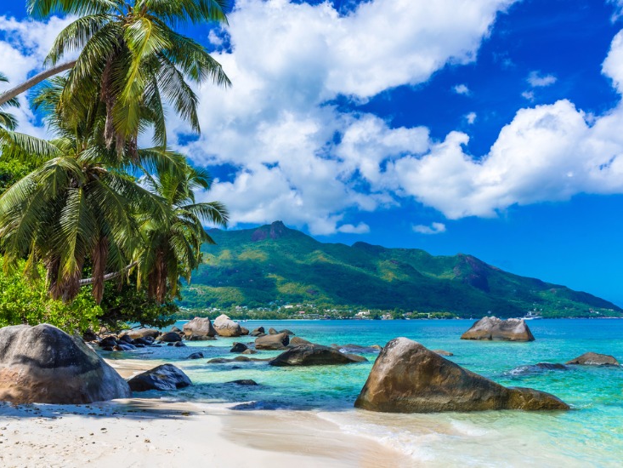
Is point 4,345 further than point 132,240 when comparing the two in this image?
No

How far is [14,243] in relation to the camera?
14.4 metres

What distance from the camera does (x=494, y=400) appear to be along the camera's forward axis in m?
12.2

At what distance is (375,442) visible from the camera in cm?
881

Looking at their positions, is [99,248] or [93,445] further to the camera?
[99,248]

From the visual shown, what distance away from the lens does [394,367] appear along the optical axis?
12429 mm

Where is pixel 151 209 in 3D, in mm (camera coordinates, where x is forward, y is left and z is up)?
(17117, 5322, 804)

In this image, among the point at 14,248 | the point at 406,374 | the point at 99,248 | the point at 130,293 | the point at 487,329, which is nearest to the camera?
the point at 406,374

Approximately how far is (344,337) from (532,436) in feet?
166

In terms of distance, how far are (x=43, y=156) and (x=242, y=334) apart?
1711 inches

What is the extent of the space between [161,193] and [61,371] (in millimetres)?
17556

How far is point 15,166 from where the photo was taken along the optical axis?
23929 mm

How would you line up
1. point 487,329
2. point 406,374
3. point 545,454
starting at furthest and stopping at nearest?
point 487,329 → point 406,374 → point 545,454

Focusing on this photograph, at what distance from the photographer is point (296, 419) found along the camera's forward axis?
35.6 ft

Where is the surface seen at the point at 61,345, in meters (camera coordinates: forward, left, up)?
(10.42, 5.07, -2.27)

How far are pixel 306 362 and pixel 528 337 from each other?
1293 inches

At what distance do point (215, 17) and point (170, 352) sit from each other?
23.1 m

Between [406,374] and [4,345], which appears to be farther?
[406,374]

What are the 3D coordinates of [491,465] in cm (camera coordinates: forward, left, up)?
(755, -263, -337)

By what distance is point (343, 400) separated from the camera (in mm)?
14178

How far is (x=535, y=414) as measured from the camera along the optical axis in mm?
11710

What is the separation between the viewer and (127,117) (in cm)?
1281

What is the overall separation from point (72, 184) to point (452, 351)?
28.4m
